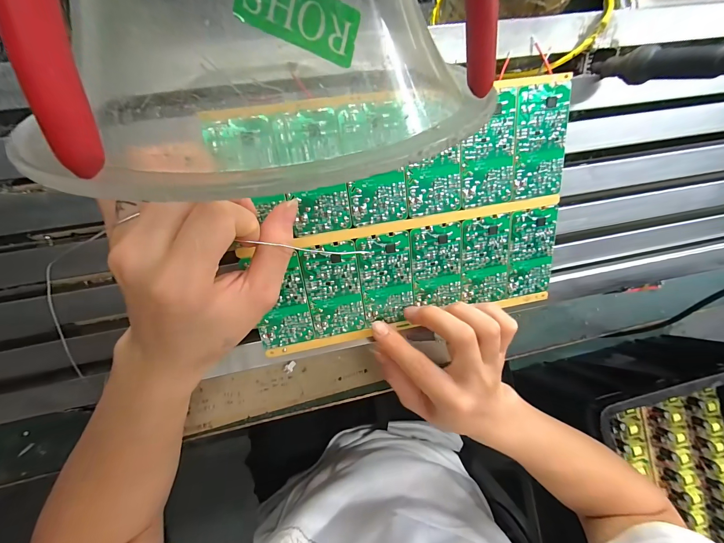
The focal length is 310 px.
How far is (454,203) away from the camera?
222mm

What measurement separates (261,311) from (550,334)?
314 millimetres

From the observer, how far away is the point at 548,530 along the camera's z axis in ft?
2.245

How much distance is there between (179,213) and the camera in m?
0.141

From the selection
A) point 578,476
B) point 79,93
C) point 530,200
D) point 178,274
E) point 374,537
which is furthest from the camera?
point 578,476

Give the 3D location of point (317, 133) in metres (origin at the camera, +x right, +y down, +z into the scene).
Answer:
(-0.028, -0.086, 0.192)

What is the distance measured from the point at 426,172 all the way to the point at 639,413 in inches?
28.10

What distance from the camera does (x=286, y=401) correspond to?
0.976ft

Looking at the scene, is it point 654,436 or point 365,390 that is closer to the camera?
point 365,390

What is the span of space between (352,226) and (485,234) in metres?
0.104

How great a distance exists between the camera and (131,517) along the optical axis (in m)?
0.245

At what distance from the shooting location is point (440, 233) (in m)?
0.228

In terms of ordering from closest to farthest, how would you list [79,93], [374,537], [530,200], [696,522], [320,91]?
[79,93]
[320,91]
[530,200]
[374,537]
[696,522]

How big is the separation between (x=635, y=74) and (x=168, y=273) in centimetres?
31.6

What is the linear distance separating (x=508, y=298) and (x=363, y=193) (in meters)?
0.155

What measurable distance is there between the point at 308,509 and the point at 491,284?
0.273 m

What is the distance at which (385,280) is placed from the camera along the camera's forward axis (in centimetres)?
23.4

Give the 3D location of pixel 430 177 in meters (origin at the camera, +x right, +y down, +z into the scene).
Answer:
(0.048, -0.065, 0.213)

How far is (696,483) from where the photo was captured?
0.601 m

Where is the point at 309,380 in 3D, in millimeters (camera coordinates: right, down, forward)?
(-51, 106, 300)

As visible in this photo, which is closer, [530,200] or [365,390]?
[530,200]

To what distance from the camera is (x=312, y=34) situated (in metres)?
0.075

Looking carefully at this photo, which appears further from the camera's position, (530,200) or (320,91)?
(530,200)
